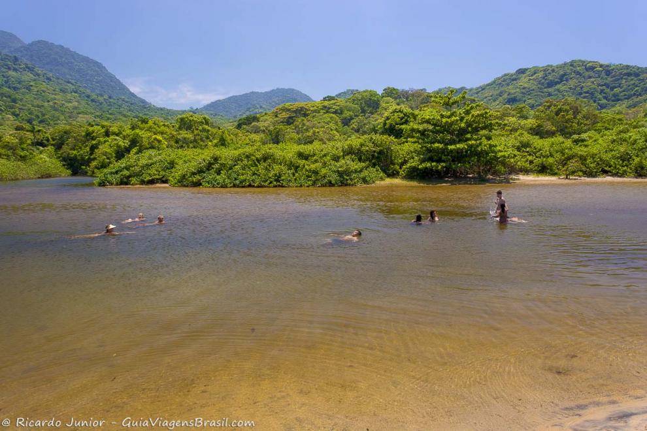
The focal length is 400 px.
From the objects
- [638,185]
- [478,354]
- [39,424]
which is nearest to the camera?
[39,424]

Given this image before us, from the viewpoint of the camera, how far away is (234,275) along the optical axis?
9.47m

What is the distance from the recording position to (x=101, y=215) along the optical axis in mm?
20000

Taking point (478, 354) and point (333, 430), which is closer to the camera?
point (333, 430)

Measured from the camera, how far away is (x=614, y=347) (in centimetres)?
542

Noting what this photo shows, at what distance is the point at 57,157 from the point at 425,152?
5928cm

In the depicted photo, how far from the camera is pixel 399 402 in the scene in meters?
4.39

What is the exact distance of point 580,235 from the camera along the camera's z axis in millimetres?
12391

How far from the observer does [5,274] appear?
10.0 meters

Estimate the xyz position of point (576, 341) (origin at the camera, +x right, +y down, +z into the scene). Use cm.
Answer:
(353, 176, 562)

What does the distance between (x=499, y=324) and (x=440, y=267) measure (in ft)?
11.2

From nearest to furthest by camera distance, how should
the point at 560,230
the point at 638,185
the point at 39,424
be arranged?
the point at 39,424 < the point at 560,230 < the point at 638,185

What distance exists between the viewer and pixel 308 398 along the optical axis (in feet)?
14.9

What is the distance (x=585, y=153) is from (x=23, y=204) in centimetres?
4068

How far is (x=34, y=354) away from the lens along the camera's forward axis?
5816mm

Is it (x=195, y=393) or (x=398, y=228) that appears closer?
(x=195, y=393)

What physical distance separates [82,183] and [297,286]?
43749 millimetres

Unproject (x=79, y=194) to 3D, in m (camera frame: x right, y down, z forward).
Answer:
(-18.99, -1.65, 31.39)

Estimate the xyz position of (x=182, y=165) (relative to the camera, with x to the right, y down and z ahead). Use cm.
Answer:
(-1356, -481, 3884)

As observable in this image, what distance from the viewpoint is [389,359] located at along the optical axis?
209 inches

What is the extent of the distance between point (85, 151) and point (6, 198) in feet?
117

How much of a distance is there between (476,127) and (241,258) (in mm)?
26310

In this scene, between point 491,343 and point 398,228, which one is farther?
point 398,228
